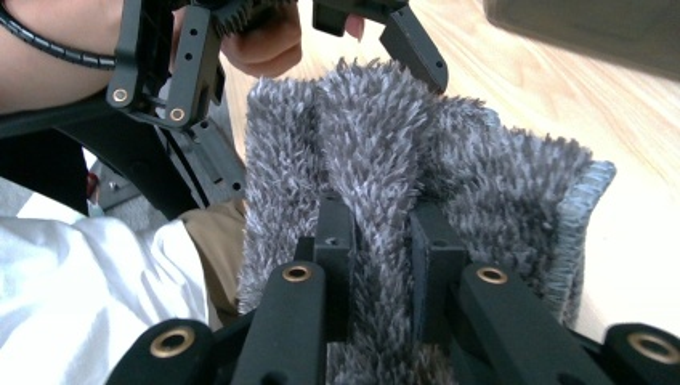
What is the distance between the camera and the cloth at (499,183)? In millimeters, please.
around 93 mm
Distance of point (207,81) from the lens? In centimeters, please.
around 14.8 cm
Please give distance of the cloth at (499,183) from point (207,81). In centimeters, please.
around 12.2 cm
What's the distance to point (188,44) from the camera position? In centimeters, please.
around 13.9 cm
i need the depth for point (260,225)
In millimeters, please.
around 106 mm
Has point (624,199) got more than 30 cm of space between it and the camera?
no
